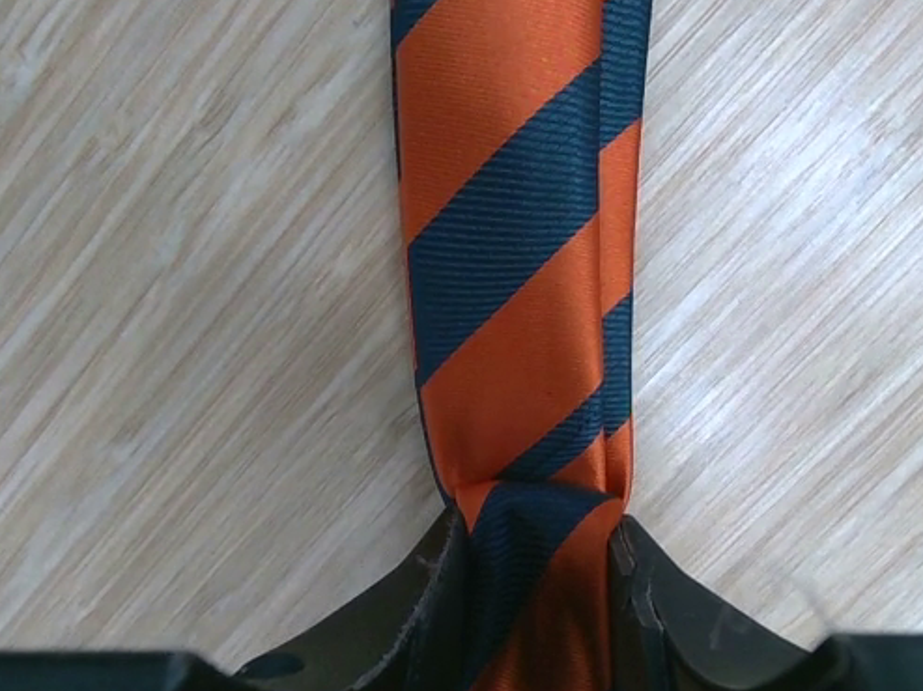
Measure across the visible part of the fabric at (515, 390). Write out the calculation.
True span ~ 4.0 cm
Endpoints: (417, 390), (628, 390)
Apparent span = 628 - 417 = 211 px
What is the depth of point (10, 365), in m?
0.137
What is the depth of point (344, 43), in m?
0.125
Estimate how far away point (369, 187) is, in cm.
13.2
